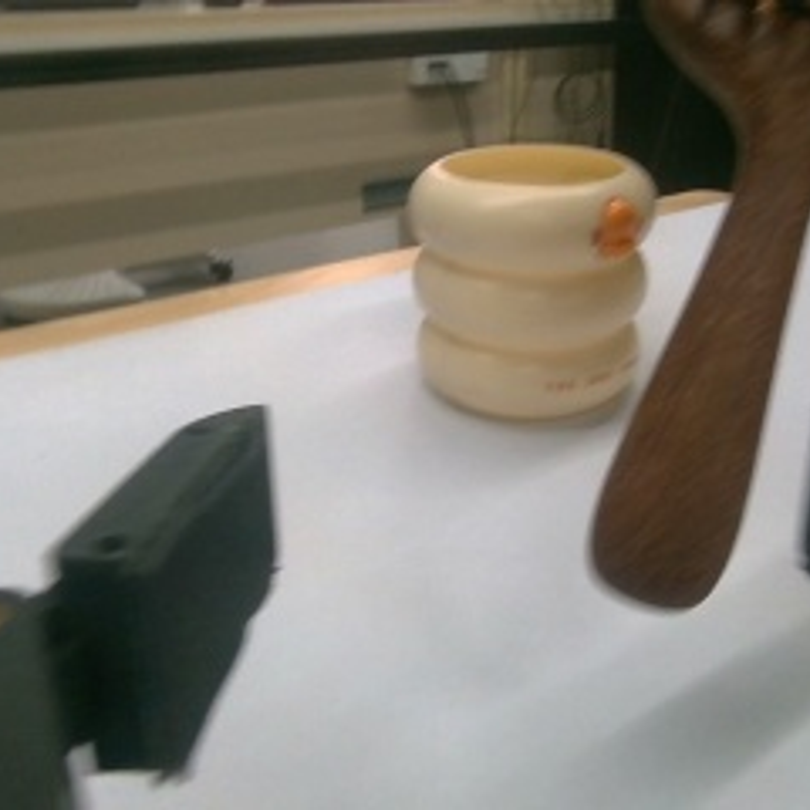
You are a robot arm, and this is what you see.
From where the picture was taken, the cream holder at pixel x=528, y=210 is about 26.3 centimeters away.
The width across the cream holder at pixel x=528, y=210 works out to 9.2 centimeters.
